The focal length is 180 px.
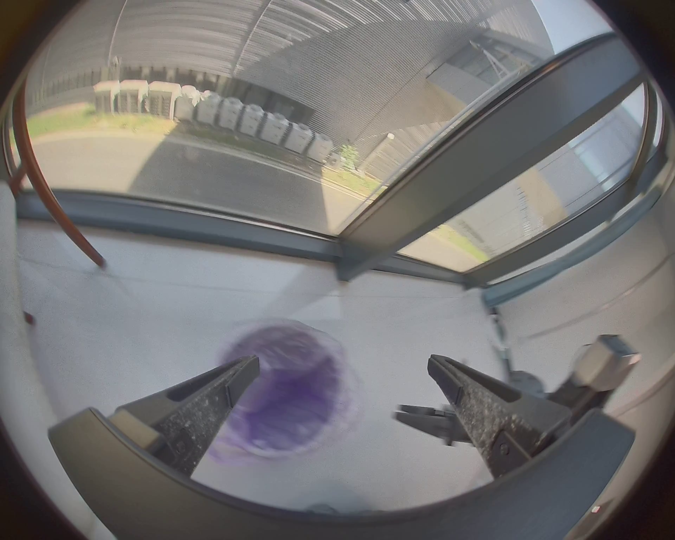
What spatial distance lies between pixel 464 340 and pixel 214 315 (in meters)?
1.475

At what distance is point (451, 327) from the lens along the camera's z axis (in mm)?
1052

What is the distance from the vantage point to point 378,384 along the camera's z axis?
603 millimetres

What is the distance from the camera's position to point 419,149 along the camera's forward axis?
1.253ft

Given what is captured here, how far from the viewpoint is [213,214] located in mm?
472

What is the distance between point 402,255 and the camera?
926 mm

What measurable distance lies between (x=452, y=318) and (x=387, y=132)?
120.9cm

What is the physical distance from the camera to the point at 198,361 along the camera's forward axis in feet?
1.165

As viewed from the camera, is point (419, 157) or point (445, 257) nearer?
point (419, 157)

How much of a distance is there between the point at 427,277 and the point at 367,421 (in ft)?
2.839

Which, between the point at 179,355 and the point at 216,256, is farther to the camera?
the point at 216,256

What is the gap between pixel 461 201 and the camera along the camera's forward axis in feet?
1.064

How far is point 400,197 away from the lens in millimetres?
448

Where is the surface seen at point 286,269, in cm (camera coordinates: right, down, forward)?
(-16.9, -0.6, 60.1)

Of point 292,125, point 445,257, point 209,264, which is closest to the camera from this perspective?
point 292,125

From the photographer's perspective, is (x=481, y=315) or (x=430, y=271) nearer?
(x=430, y=271)

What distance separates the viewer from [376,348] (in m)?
0.668

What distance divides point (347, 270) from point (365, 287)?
0.169 m

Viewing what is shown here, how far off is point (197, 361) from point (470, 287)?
1821 mm

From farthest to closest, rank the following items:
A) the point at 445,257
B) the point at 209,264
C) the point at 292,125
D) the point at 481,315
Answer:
the point at 481,315 > the point at 445,257 > the point at 209,264 > the point at 292,125

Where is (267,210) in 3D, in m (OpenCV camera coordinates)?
(-0.206, -0.181, 0.510)

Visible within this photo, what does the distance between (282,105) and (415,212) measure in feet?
1.228

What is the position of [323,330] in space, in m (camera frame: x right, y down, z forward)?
(-0.044, 0.199, 0.586)
